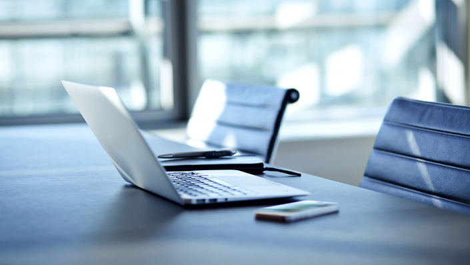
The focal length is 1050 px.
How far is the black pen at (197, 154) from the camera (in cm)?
217.3
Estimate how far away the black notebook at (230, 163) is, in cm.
207.8
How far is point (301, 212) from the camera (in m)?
1.690
